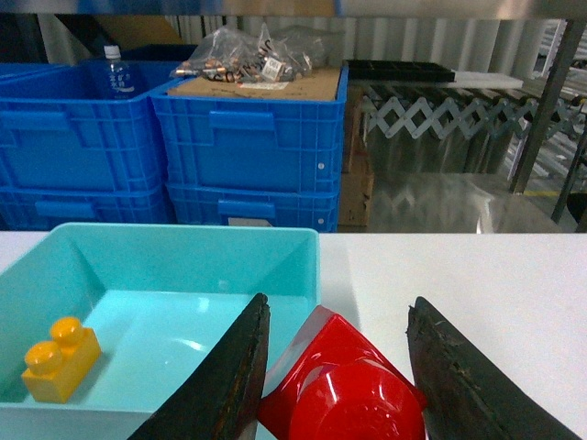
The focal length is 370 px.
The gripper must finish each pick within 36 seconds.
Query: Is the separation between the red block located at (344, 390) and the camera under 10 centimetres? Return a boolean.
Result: true
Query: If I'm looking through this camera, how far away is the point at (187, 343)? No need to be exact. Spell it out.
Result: forty-two centimetres
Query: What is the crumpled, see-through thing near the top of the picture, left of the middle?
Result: clear plastic wrapping
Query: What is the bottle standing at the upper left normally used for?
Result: holding a drink
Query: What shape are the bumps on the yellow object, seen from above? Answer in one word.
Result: Round
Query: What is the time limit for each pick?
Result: Each pick must be finished within 36 seconds.
